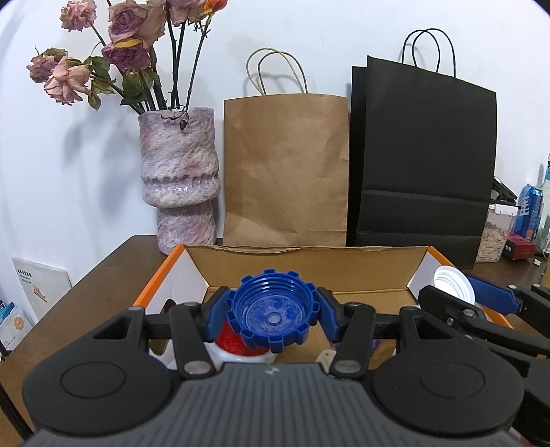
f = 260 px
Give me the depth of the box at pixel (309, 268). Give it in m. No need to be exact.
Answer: Its depth is about 0.31 m.
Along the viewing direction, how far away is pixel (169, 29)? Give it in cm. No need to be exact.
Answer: Maybe 23 cm.
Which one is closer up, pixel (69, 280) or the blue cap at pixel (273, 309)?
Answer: the blue cap at pixel (273, 309)
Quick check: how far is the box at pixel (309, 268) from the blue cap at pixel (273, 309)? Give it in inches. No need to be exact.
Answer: It's about 7 in.
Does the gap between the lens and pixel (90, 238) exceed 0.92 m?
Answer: No.
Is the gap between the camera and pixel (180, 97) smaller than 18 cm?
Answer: No.
